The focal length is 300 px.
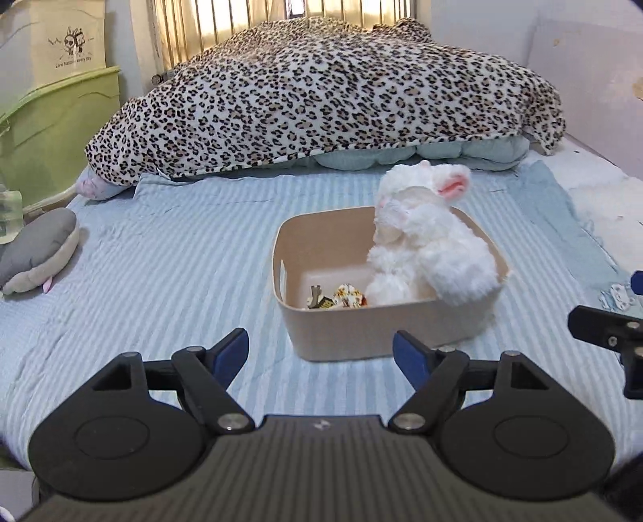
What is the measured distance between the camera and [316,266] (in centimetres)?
51.0

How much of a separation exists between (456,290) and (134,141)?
36.80 inches

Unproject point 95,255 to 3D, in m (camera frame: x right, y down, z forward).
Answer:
(-0.552, -0.014, 0.576)

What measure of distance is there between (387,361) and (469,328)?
0.396 ft

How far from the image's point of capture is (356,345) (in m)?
0.349

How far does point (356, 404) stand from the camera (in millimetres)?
330

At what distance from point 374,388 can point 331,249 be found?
239 mm

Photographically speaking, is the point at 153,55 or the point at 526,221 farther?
the point at 153,55

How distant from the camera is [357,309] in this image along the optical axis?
0.302 m

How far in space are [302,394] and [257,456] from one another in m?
0.323

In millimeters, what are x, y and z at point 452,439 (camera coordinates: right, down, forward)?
(27, 37, 50)

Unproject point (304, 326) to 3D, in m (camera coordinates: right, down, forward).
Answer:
(-0.020, 0.071, 0.322)

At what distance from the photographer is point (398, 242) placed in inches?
14.03

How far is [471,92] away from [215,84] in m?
0.720

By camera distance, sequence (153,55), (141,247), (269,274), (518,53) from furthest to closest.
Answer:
(153,55) → (518,53) → (141,247) → (269,274)

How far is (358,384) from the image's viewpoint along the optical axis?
35.2 cm

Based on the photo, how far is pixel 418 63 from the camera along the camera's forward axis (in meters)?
0.644

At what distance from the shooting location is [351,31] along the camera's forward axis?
4.276 feet

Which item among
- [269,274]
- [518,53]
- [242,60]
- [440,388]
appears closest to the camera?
[440,388]

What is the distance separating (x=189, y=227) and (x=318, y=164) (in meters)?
0.426

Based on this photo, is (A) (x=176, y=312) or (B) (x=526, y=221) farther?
(B) (x=526, y=221)

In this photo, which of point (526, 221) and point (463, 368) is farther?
point (526, 221)

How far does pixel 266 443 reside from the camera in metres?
0.053
